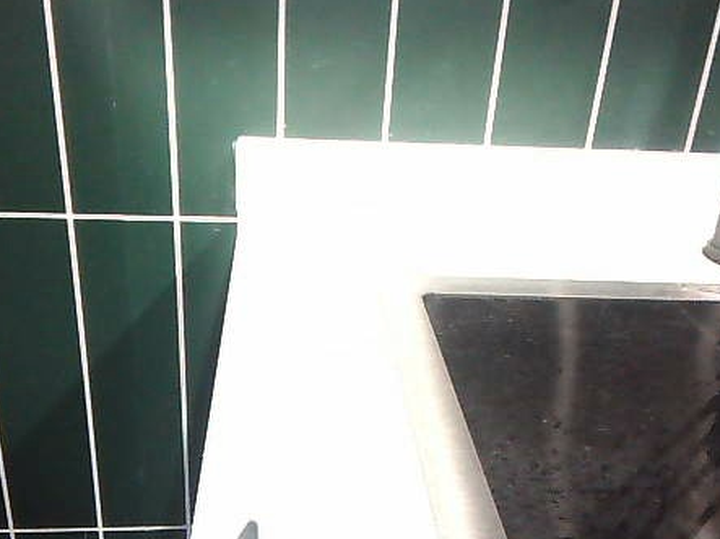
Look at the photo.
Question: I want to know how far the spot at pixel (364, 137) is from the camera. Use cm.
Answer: approx. 54.3 cm

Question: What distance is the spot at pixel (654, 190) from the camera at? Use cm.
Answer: approx. 56.6 cm

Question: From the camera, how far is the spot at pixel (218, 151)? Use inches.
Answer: approx. 21.2 in

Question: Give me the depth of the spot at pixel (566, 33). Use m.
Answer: approx. 0.522 m

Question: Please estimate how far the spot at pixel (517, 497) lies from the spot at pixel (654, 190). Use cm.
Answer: approx. 25.2 cm

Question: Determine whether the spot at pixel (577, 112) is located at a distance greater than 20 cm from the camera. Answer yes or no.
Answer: yes

